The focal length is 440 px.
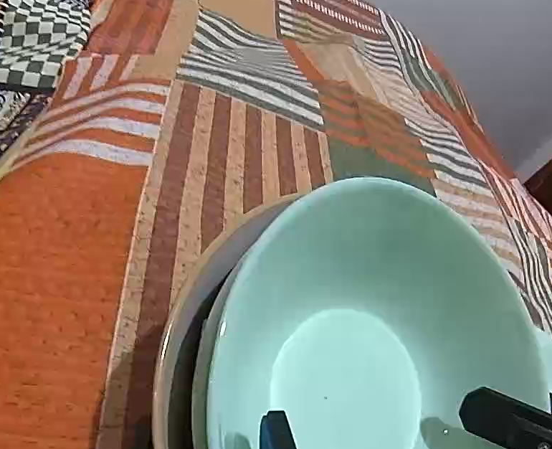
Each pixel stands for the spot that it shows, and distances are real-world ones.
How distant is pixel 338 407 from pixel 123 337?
91 mm

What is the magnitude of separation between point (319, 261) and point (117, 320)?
0.289ft

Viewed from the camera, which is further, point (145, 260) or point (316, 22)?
point (316, 22)

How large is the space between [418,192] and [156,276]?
11.9cm

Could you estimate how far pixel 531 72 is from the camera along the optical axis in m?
1.80

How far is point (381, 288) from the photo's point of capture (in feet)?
0.56

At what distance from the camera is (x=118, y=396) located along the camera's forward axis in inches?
5.89

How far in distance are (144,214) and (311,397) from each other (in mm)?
125

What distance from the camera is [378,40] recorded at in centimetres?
69.1

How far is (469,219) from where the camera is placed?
0.37 meters

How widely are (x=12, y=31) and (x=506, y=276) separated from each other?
1.569ft

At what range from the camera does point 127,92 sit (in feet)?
0.92

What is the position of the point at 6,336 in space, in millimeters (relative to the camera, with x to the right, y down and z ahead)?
(-107, 41, 147)

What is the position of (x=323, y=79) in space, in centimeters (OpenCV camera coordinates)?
(5.2, -15.2, 44.3)

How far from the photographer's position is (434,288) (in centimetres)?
17.2

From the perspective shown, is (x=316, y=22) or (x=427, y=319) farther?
(x=316, y=22)

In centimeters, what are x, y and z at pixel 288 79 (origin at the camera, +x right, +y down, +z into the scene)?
(1.5, -14.0, 40.8)

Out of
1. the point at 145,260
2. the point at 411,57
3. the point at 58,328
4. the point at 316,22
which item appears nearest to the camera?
the point at 58,328

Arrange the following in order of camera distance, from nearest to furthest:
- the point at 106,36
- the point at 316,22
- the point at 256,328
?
1. the point at 256,328
2. the point at 106,36
3. the point at 316,22

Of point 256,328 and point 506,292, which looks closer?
point 256,328

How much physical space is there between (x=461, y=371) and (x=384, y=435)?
45 mm

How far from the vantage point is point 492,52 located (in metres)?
1.72

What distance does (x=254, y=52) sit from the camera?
51.2 cm
